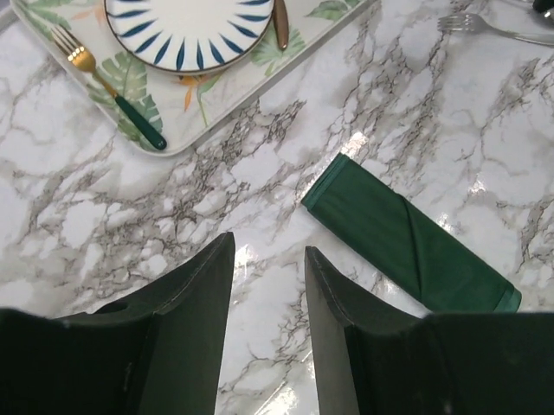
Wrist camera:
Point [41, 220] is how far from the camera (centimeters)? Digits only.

37.6

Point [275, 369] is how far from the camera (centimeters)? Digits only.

35.9

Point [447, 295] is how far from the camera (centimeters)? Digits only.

35.5

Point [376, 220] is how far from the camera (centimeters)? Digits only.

36.7

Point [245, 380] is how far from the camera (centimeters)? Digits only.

35.6

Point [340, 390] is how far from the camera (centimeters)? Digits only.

6.4

